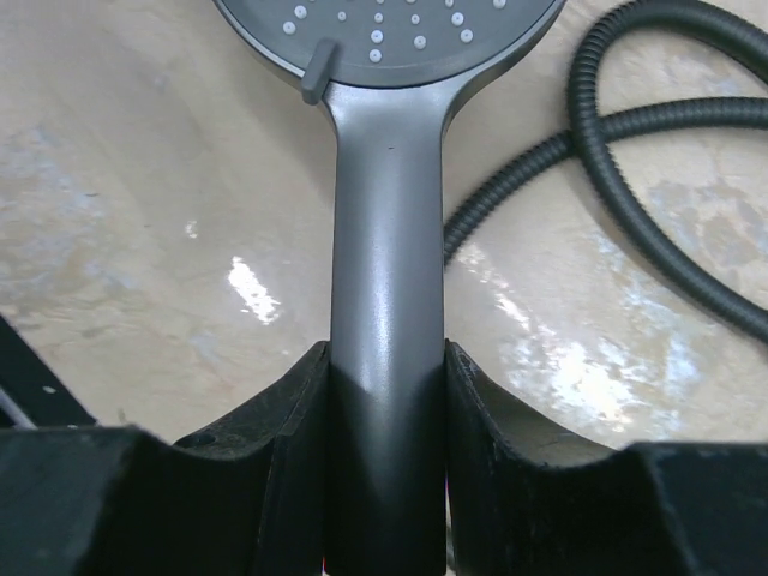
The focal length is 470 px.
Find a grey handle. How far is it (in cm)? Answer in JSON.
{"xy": [385, 510], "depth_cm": 11.3}
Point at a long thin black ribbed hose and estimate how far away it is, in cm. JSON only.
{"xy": [700, 21], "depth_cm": 21.5}
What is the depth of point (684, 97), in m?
0.228
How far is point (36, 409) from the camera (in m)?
0.262
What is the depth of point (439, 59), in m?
0.128
